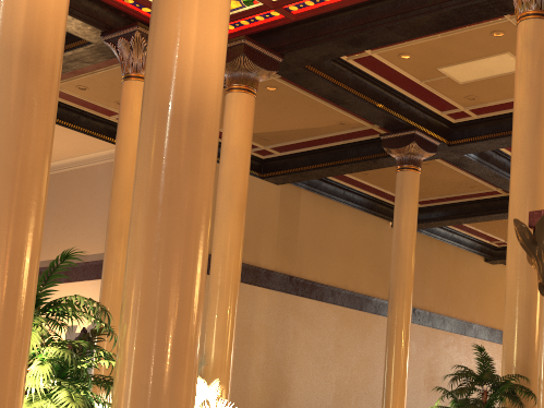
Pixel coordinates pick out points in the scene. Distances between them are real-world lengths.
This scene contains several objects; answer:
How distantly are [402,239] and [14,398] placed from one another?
34.4 ft

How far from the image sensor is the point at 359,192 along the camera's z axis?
18500 mm

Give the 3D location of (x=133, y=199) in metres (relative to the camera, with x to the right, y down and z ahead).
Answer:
(-0.59, -0.01, 4.44)

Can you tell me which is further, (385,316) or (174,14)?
(385,316)

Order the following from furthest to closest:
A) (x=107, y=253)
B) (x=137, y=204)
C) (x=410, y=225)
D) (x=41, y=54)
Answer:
(x=410, y=225) → (x=107, y=253) → (x=137, y=204) → (x=41, y=54)

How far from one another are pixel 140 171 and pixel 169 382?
949 mm

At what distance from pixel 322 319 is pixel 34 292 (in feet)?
47.3

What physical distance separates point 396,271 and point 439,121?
2.37m

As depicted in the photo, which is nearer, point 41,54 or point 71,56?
point 41,54

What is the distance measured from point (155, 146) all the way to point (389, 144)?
10028 millimetres

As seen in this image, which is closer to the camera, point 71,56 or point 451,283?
point 71,56

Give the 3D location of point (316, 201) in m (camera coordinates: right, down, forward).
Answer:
(0.87, -0.05, 18.26)

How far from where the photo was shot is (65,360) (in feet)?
15.1

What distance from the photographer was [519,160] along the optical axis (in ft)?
28.4

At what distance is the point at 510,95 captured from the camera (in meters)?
13.1

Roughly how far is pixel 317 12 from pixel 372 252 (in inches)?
346

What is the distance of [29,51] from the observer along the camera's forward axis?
388 centimetres

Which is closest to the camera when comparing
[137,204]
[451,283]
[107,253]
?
[137,204]

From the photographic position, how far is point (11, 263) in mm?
3692

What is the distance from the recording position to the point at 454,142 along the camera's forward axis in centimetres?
1447

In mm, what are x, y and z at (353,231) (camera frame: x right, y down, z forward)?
(1632, 540, 18953)

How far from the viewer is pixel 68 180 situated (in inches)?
733

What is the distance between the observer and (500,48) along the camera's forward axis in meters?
11.7
